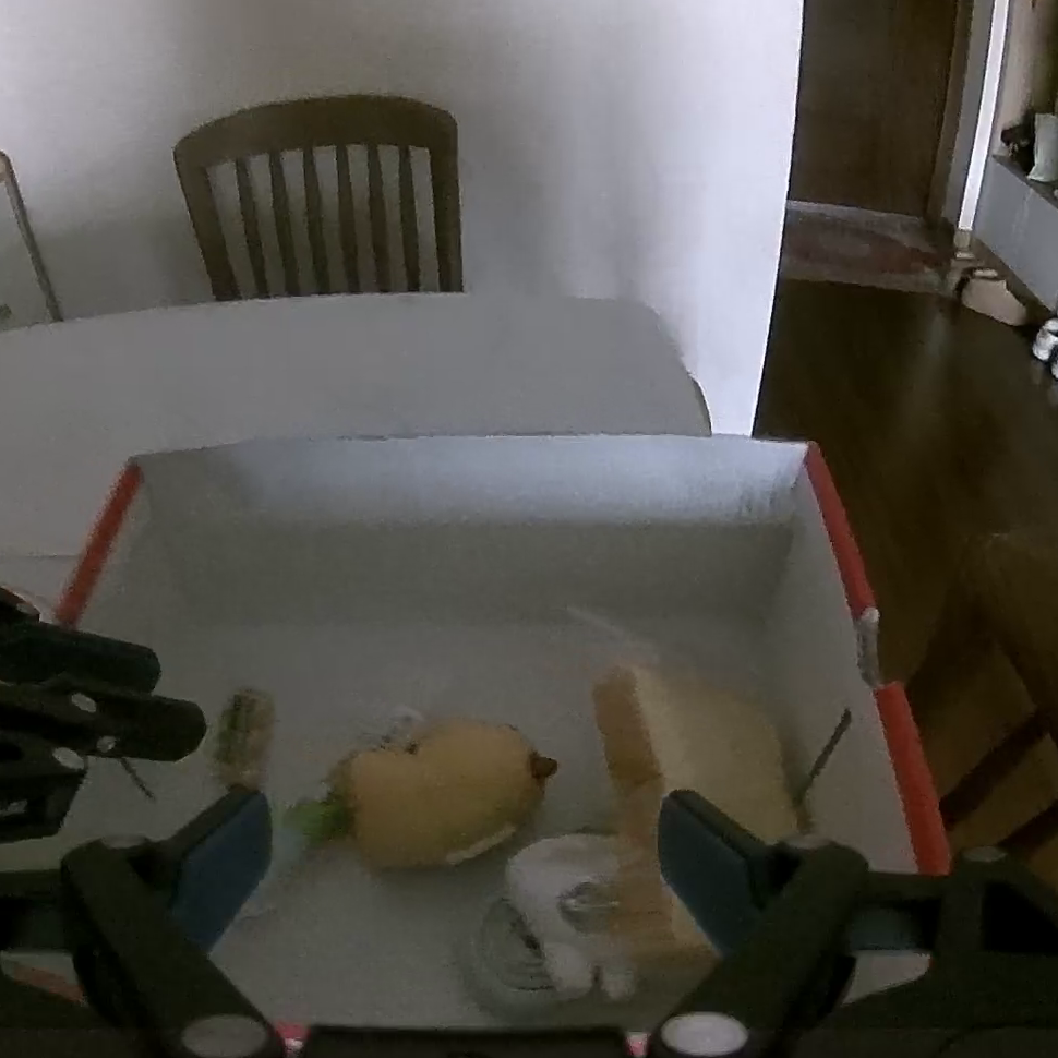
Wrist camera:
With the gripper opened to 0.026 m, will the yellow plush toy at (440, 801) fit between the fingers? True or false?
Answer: false
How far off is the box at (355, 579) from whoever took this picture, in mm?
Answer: 361
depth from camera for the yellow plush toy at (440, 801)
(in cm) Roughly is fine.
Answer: 28
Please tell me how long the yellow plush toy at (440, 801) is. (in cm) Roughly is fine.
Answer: 8
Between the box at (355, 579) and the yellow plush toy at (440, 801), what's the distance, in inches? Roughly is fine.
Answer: 5
